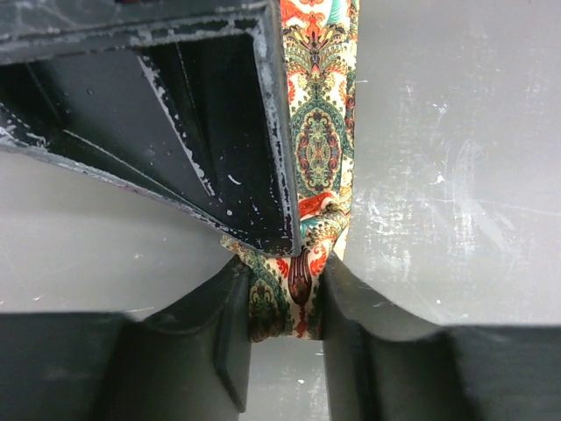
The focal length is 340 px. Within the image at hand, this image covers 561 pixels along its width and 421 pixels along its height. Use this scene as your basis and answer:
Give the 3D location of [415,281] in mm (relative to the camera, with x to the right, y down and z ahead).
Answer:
(58, 31, 152)

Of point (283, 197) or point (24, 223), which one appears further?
point (24, 223)

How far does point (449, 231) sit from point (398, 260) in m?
0.03

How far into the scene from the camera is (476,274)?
0.494ft

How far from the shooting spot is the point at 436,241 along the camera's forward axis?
15.0cm

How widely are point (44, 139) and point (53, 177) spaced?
0.315 feet

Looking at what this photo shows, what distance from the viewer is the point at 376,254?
0.498 ft

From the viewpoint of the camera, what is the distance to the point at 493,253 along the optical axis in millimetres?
150

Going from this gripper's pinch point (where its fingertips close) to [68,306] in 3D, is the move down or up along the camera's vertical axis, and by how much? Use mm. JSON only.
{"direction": "down", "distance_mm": 26}

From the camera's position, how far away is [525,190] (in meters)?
0.15

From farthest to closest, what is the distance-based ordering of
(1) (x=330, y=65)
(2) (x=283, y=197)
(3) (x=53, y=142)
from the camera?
(1) (x=330, y=65) → (2) (x=283, y=197) → (3) (x=53, y=142)

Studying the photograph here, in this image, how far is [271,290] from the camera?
0.379ft

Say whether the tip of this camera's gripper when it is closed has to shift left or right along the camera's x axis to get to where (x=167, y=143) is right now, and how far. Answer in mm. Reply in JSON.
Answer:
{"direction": "left", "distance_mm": 29}

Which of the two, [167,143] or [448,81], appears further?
[448,81]

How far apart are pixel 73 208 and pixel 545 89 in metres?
0.21

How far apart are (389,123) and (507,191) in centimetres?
5.9

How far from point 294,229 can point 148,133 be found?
0.160ft

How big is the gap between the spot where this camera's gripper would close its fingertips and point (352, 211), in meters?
0.03

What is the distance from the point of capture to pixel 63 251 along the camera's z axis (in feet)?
0.52

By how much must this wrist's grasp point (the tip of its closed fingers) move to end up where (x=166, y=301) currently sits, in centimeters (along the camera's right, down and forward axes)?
(-5.6, 2.3, 0.9)

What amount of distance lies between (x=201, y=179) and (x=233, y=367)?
47 millimetres

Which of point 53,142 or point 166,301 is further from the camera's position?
point 166,301

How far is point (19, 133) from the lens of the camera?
0.231 feet

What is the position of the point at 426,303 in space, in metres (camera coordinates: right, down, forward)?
(0.063, 0.042, 0.153)

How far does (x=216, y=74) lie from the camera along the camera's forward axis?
68 mm

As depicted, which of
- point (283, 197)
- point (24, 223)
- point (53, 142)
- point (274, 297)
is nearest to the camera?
point (53, 142)

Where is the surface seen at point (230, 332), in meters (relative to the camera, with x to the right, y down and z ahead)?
(-0.013, 0.028, 0.078)
